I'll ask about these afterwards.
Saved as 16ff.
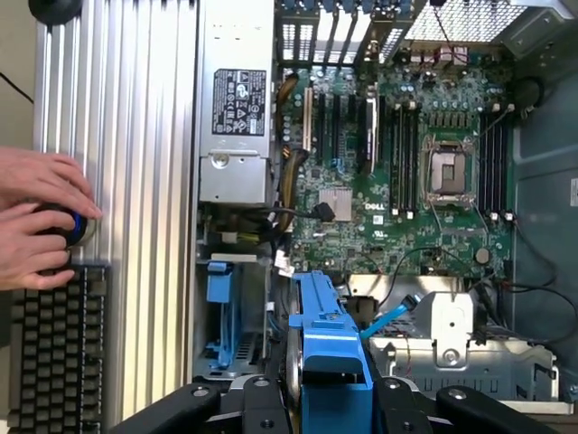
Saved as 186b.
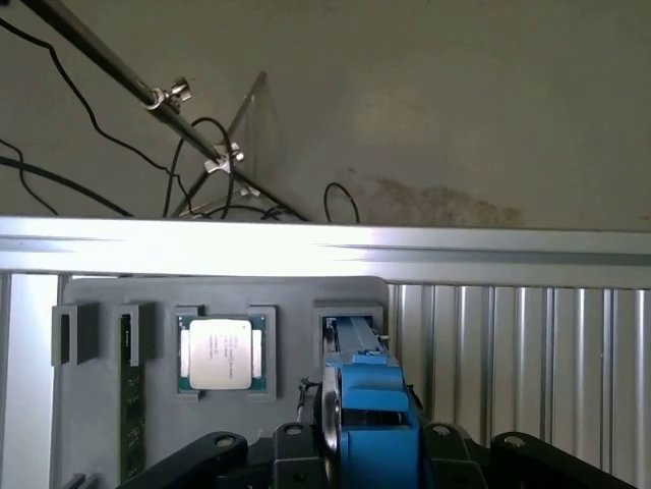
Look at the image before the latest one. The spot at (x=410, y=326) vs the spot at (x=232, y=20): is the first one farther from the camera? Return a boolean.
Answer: true
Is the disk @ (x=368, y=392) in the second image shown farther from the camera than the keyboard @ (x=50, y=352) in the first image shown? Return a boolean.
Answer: false
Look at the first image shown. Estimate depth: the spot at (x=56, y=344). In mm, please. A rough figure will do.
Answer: roughly 469 mm
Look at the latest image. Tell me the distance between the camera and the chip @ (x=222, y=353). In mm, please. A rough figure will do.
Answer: roughly 238 mm
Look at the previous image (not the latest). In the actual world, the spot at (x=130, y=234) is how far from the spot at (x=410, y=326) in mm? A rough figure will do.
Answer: roughly 405 mm
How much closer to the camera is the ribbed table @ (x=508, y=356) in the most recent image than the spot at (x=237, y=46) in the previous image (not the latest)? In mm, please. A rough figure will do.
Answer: 80 mm
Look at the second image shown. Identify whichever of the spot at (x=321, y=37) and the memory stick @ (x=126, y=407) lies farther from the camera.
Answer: the spot at (x=321, y=37)
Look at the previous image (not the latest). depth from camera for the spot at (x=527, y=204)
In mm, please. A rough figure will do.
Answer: roughly 459 mm
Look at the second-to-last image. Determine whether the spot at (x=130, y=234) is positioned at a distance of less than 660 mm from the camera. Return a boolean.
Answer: true
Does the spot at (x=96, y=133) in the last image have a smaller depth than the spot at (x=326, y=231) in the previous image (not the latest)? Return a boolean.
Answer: false
